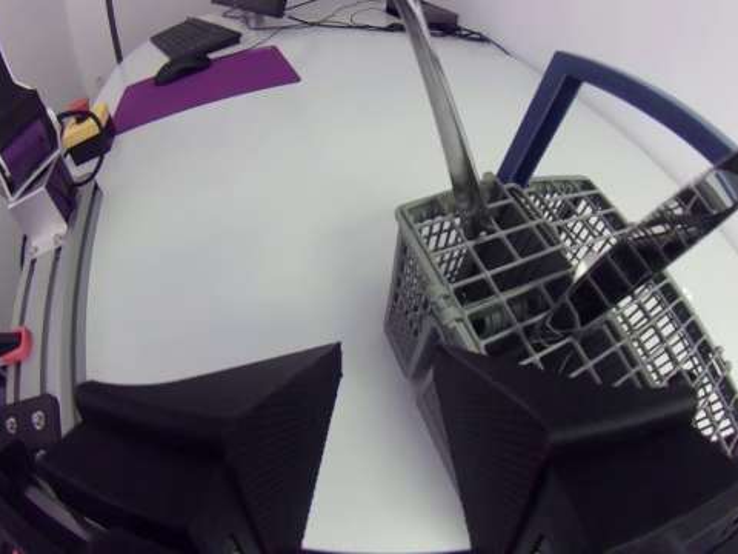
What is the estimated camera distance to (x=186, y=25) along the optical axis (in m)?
0.769

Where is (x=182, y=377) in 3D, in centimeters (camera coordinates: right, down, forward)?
(-14.1, 7.7, 22.9)

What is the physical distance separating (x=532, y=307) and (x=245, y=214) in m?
0.278

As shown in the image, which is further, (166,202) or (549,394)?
(166,202)

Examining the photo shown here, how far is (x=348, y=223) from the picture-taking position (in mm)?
326

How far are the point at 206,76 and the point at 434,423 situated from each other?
2.233 feet

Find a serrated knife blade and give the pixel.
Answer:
(698, 200)

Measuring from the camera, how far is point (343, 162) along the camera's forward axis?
0.382 m

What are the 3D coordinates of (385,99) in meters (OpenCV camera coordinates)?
(0.022, -0.270, 0.484)

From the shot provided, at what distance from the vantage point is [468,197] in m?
0.157

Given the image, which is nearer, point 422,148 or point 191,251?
point 191,251

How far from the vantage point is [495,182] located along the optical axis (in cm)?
17.8

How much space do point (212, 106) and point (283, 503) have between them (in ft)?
1.806

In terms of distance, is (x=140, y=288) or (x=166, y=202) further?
(x=166, y=202)

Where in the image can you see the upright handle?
(443, 114)

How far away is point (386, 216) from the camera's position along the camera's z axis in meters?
0.335

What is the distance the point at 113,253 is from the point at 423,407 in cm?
32.8

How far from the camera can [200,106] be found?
46.4cm

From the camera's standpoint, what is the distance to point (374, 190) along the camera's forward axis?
0.356 m
